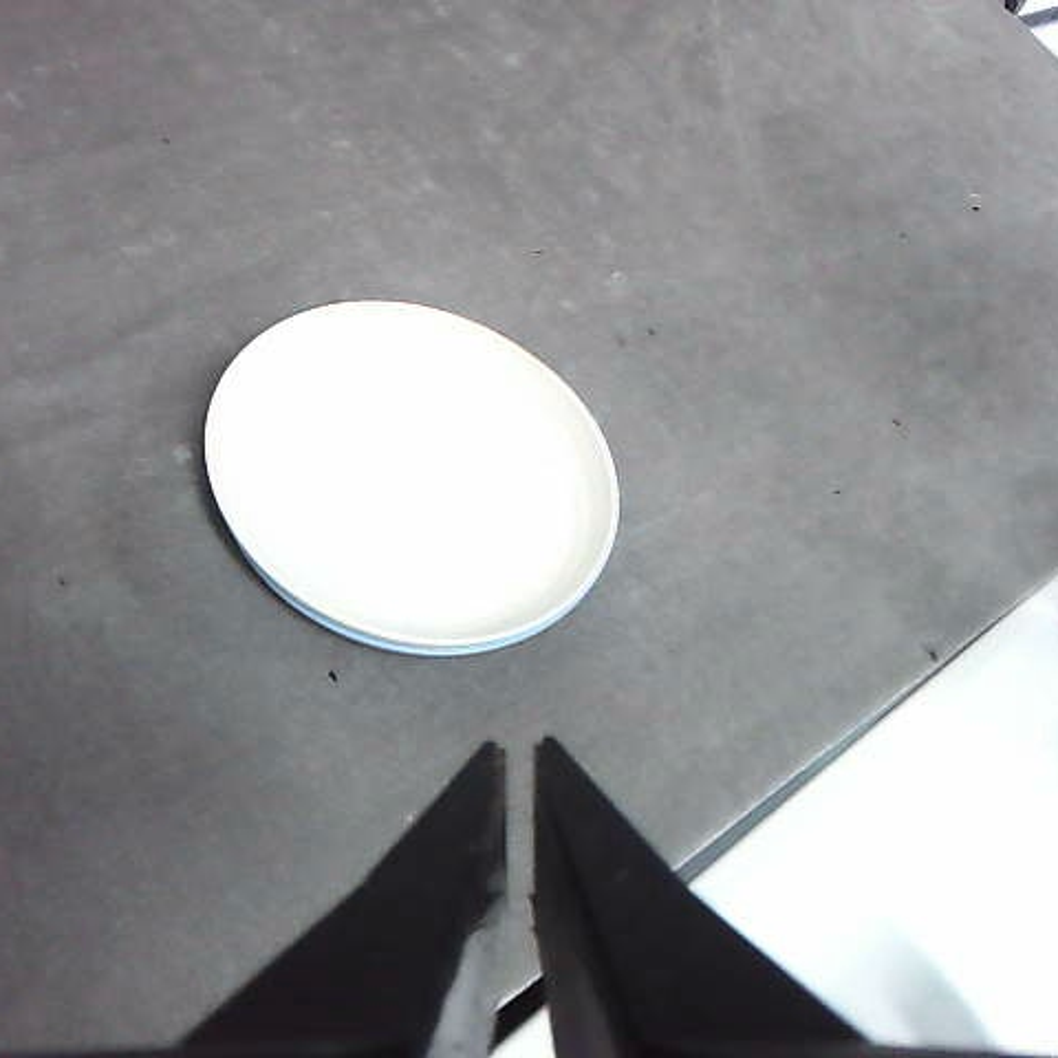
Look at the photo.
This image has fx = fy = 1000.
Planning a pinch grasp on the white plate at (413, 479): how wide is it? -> roughly 20.9 centimeters
